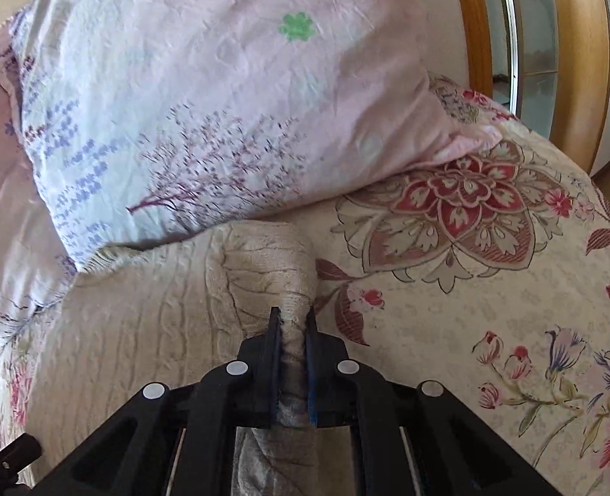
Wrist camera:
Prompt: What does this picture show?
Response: A black gripper reaches toward a beige cable-knit garment lying on a flower-patterned cover, with a printed pillow behind it.

Prompt: Would you say the sweater at 262,269 sits under 2 inches away from the camera?
Response: No.

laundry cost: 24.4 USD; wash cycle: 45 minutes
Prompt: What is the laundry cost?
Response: 24.4 USD

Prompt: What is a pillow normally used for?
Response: Resting your head on

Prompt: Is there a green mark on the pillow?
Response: Yes, there is.

Prompt: Determine the distance from the sweater at 262,269 to the floral bedspread at 491,295. A rough figure will do. Answer in a sentence.
Response: The segment joining the sweater at 262,269 and the floral bedspread at 491,295 has a length of 5 inches.

